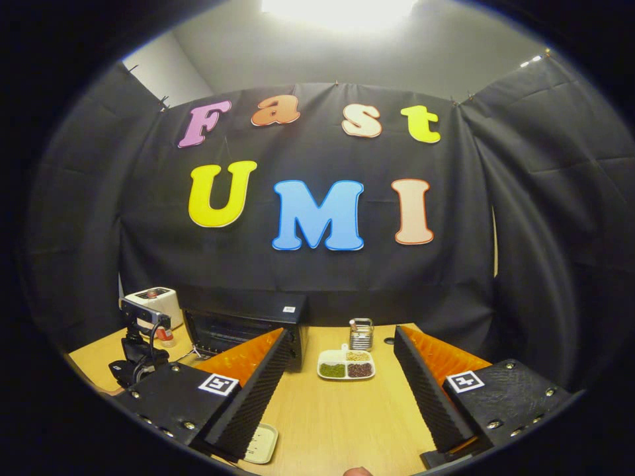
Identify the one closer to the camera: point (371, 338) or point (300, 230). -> point (371, 338)
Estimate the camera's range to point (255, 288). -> approximately 0.79 meters
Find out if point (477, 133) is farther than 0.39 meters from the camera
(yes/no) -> yes
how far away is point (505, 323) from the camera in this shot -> approximately 0.58 meters
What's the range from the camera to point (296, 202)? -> approximately 0.78 meters
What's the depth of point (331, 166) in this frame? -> approximately 0.78 meters
